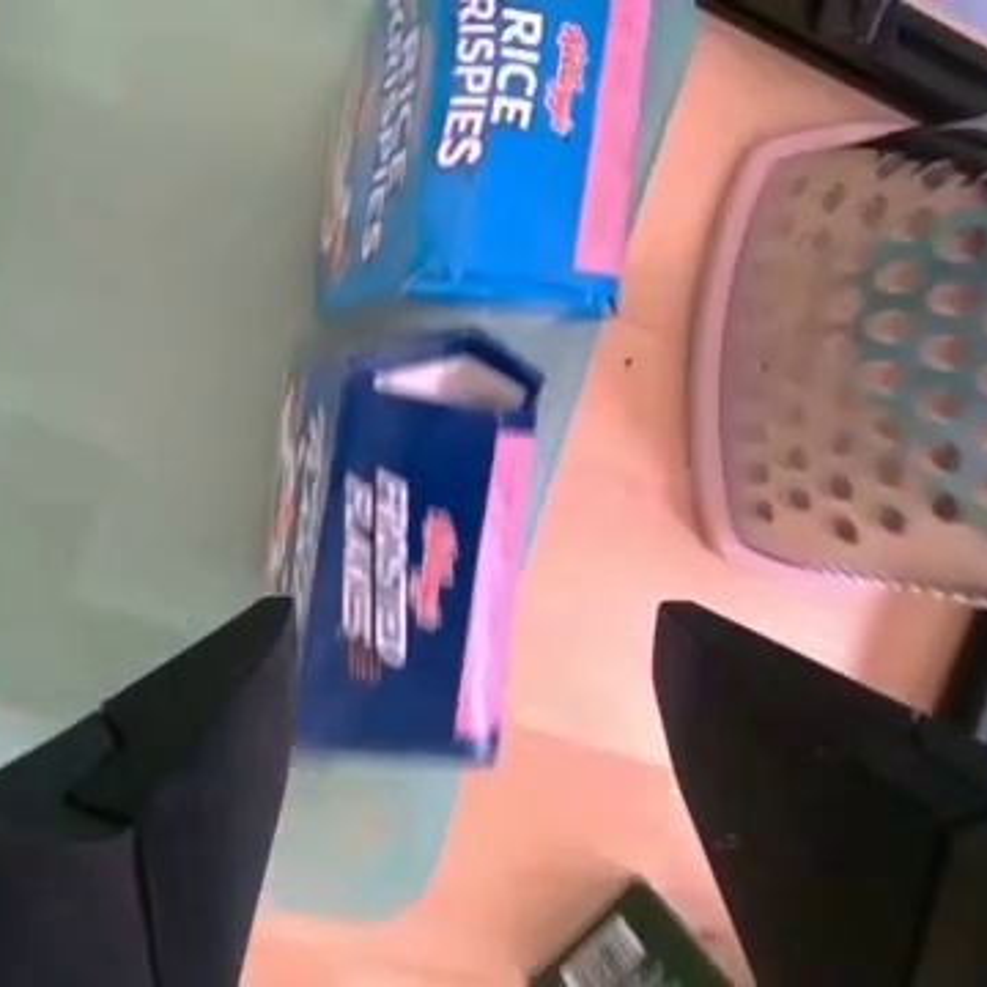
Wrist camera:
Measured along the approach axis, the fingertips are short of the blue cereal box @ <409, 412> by 2.1 inches.
